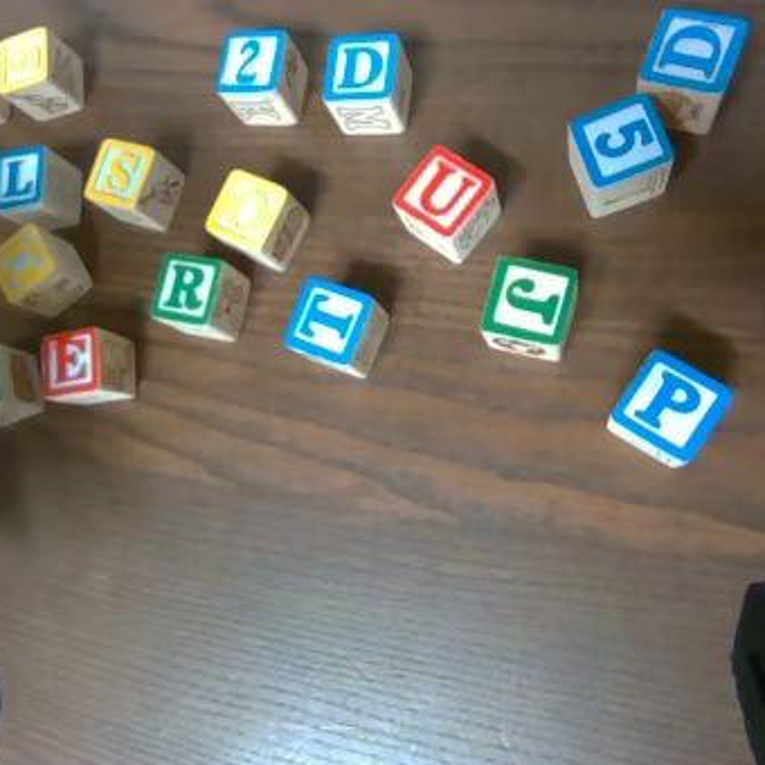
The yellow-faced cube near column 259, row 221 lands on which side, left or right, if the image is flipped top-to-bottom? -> left
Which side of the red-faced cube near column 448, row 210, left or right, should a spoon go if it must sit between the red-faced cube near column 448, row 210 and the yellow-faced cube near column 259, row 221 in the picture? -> left
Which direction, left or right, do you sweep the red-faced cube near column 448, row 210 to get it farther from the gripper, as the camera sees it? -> right
